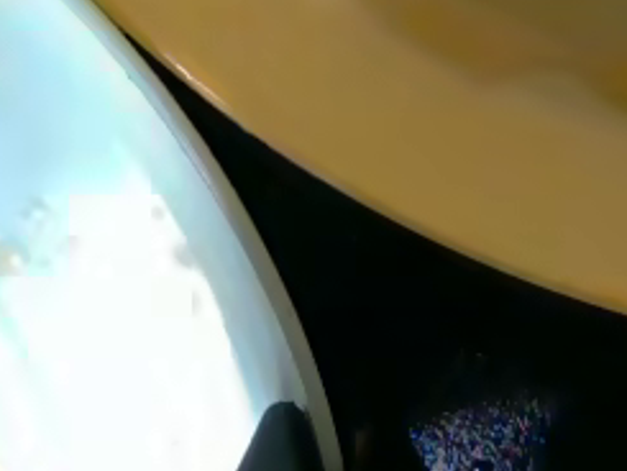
Range to the spot at pixel column 492, row 375 (millimeters)? Return JSON.
=> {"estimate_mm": 97}
Could you estimate how far the spot at pixel column 111, row 213 is from the camera (millimeters)? Return JSON.
=> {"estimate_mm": 94}
i need the depth for the spot at pixel column 234, row 190
Report lengths in millimeters. Return JSON.
=> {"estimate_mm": 89}
